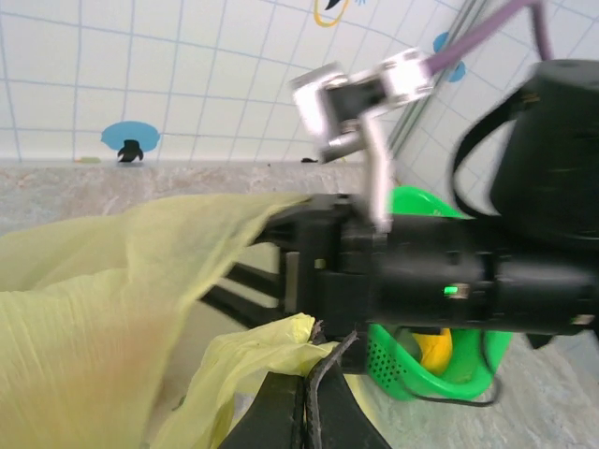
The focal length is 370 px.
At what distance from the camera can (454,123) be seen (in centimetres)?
83.6

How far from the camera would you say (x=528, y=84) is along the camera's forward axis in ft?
0.467

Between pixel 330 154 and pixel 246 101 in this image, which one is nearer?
pixel 330 154

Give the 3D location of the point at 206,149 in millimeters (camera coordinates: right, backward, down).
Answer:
(-175, -696, -146)

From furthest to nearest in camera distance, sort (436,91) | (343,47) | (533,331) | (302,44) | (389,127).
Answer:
(389,127) → (436,91) → (343,47) → (302,44) → (533,331)

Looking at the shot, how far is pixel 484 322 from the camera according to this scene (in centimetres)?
16.8

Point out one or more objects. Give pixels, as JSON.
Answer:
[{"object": "film", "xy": [271, 345]}]

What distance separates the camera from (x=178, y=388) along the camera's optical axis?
1.137ft

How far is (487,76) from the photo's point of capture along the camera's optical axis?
2.518ft

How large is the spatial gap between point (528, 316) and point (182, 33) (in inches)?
22.26

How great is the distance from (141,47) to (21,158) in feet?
0.804

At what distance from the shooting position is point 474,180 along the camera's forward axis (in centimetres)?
81.2

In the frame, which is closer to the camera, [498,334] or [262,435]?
[262,435]

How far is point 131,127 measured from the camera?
0.595 meters

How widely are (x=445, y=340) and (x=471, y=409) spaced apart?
97mm

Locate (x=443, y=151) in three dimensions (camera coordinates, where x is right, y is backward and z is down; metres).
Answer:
(0.343, -0.866, -0.178)

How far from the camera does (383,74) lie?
147 mm

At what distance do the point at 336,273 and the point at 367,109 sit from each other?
0.070m
